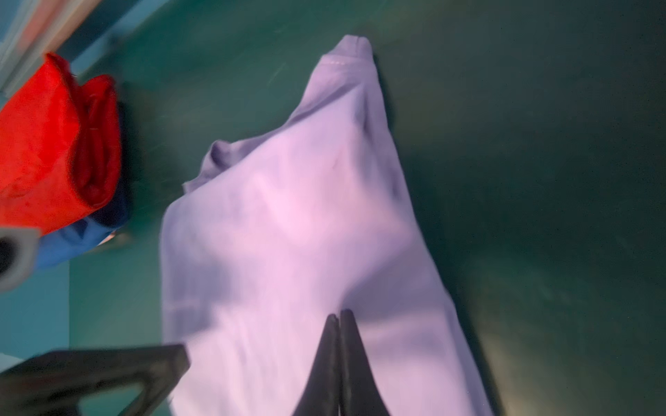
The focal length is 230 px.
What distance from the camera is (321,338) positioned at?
0.267 feet

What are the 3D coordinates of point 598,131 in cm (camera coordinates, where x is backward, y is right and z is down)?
(-9.6, 11.0, -2.3)

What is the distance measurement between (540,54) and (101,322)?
605mm

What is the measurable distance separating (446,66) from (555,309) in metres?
0.120

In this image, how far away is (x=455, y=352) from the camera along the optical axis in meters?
0.119

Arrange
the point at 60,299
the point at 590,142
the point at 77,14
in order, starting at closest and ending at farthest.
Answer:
the point at 590,142
the point at 77,14
the point at 60,299

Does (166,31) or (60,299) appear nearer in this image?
(166,31)

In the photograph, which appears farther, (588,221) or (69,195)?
(69,195)

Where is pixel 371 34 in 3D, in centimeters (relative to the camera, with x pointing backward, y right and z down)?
(-14.5, 2.3, -9.2)

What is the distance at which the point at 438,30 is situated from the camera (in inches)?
5.00

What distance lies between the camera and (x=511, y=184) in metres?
0.111

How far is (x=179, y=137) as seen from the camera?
10.18 inches

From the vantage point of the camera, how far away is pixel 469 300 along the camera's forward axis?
0.393 feet

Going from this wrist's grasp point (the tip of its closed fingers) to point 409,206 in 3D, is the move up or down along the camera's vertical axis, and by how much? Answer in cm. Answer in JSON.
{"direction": "up", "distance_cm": 4.3}

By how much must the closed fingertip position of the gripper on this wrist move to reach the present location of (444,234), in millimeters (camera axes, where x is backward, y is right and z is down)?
(-31, 61, -30)

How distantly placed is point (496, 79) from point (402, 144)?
52mm

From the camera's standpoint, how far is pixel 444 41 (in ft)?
0.411

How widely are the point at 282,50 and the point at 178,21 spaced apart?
0.572 ft

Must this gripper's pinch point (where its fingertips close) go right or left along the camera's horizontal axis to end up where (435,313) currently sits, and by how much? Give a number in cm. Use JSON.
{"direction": "right", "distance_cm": 5.4}

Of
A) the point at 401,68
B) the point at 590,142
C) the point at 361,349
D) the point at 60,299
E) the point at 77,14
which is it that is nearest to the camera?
the point at 361,349

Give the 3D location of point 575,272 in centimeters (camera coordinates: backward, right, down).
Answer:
(-10.0, 10.4, 3.2)

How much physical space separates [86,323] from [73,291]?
8.8 cm

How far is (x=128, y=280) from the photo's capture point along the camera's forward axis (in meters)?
0.327

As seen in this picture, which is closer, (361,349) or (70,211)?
(361,349)

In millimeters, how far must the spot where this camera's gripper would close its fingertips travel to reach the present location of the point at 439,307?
63

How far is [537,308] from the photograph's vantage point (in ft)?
0.349

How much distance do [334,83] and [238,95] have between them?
105mm
